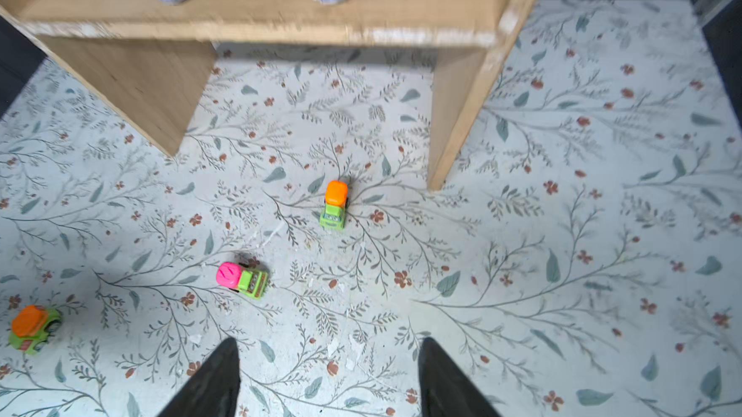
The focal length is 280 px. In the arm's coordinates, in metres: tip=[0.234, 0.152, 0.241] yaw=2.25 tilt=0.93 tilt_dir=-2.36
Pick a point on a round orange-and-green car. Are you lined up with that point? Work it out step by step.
Round orange-and-green car: pixel (32, 329)
Going straight down, the gripper lands at: (357, 343)
Gap right in the image ≈ -0.372 m
Gap up in the image ≈ 0.016 m
Image right, in the arm's axes = (cos(yaw), sin(yaw)) = (cos(2.25), sin(2.25)) = (-0.628, 0.778)
Image up, in the arm's axes = (-sin(yaw), cos(yaw)) = (-0.778, -0.628)
Move = gap right × image right + gap up × image up = -0.372 × (-0.628, 0.778) + 0.016 × (-0.778, -0.628) = (0.221, -0.299) m
Goal = tip + move = (0.234, 0.152) + (0.221, -0.299) = (0.455, -0.147) m
Distance to move = √(0.221² + (-0.299)²) = 0.372 m
Lined up (within 0.02 m)? 0.372 ≥ 0.02, so no
